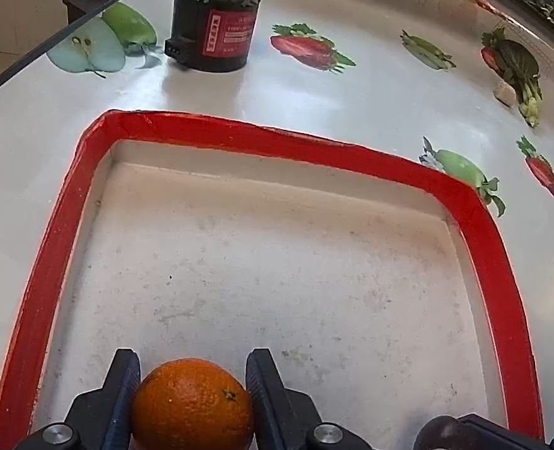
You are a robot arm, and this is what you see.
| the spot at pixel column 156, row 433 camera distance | 8.3 centimetres. |
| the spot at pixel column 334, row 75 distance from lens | 29.4 centimetres. |
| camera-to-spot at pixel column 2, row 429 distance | 7.4 centimetres. |
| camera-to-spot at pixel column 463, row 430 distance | 11.5 centimetres. |
